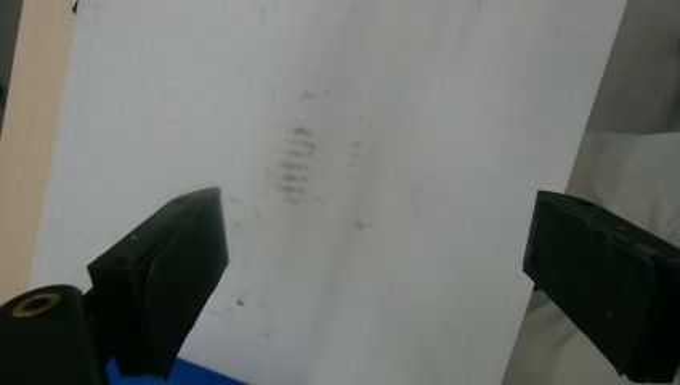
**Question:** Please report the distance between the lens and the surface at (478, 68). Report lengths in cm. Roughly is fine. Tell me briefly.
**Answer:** Roughly 30 cm.

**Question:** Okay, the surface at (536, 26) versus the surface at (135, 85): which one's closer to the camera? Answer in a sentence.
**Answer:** The surface at (536, 26) is closest.

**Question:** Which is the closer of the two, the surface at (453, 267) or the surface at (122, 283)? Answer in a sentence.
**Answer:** The surface at (122, 283) is nearer the lens.

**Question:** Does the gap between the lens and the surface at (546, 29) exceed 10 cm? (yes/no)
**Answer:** Yes.

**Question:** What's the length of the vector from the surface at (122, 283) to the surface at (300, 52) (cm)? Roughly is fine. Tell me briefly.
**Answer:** Looks like 30 cm.

